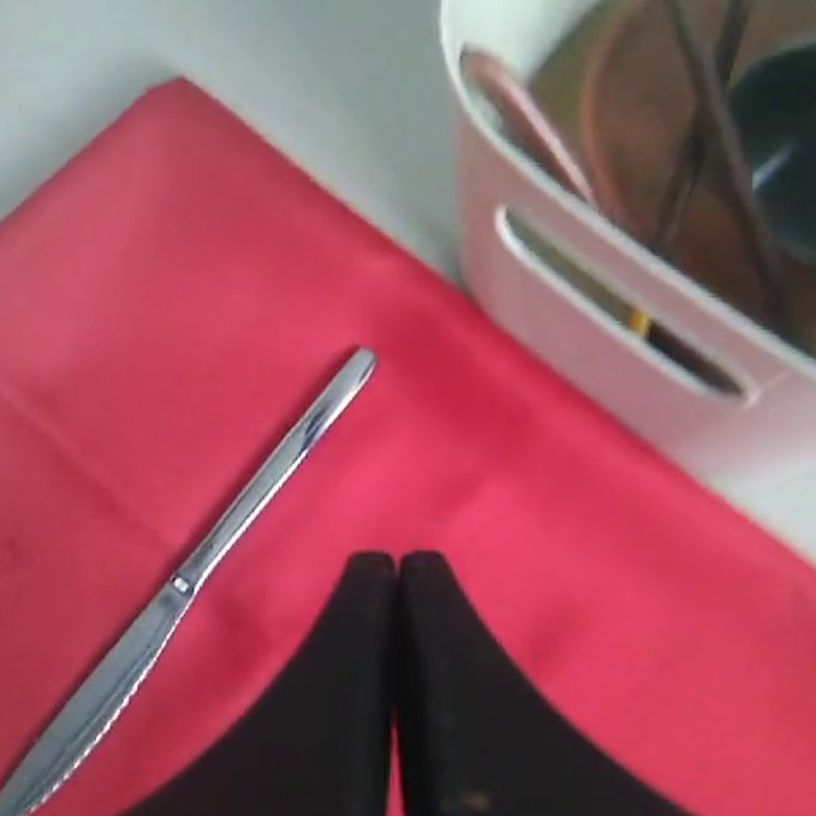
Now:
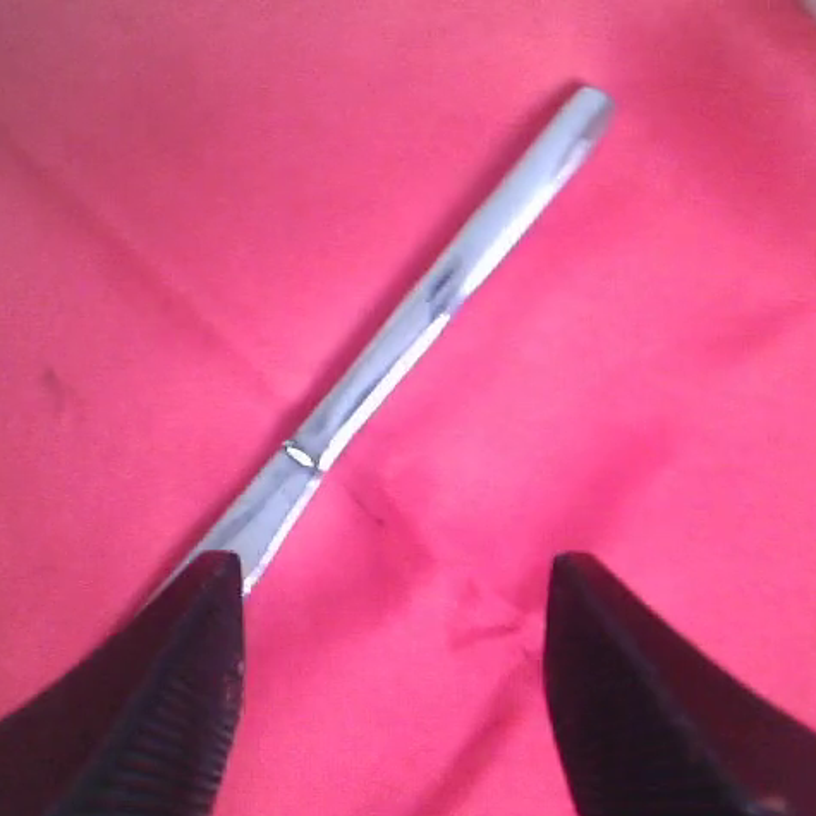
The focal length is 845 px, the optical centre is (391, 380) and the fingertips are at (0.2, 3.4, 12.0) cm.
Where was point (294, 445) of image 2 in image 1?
[179, 578]
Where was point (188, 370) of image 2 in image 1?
[105, 533]
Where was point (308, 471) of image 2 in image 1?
[186, 594]
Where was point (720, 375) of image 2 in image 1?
[448, 516]
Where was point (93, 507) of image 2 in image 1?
[36, 631]
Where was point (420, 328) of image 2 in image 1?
[263, 494]
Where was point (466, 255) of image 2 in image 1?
[291, 447]
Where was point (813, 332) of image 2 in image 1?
[501, 487]
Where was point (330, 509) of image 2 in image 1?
[201, 618]
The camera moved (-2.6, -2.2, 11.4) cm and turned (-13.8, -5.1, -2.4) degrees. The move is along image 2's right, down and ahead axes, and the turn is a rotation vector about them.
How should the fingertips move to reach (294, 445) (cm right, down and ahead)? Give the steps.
In image 1: (179, 578)
Lens distortion: small
Corrected for the turn = (179, 578) rotated by (13.8, 5.1, 2.4) degrees = (258, 362)
Disparity in y = 362 - 445 = -83 px
Pixels from centre = 362 - 380 = -18 px
Depth = (focal length · move down - pixels from centre · move ahead) / disparity = (845 · (-2.2) - (-18) · 11.4) / (-83) = (-1859 - (-205.2)) / (-83) = -1653.8 / (-83) = 19.9 cm
Right of the camera = (x - centre x) · depth / focal length = (294 - 391) · 19.9 / 845 = -2.3 cm
Down from the camera = (y - centre y) · depth / focal length = (445 - 380) · 19.9 / 845 = 1.5 cm
From the fingertips = (right, down, depth) - fingertips = (-2.3, 1.5, 19.9) - (0.2, 3.4, 12.0) = (-2.5, -1.9, 7.9) cm
Is that point where the fingertips would close? no
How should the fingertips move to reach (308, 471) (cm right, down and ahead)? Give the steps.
In image 1: (186, 594)
Lens distortion: small
Corrected for the turn = (186, 594) rotated by (13.8, 5.1, 2.4) degrees = (265, 377)
Disparity in y = 377 - 471 = -94 px
Pixels from centre = 377 - 380 = -3 px
Depth = (focal length · move down - pixels from centre · move ahead) / disparity = (845 · (-2.2) - (-3) · 11.4) / (-94) = (-1859 - (-34.2)) / (-94) = -1824.8 / (-94) = 19.4 cm
Right of the camera = (x - centre x) · depth / focal length = (308 - 391) · 19.4 / 845 = -1.9 cm
Down from the camera = (y - centre y) · depth / focal length = (471 - 380) · 19.4 / 845 = 2.1 cm
From the fingertips = (right, down, depth) - fingertips = (-1.9, 2.1, 19.4) - (0.2, 3.4, 12.0) = (-2.1, -1.3, 7.4) cm
Is that point where the fingertips would close? no
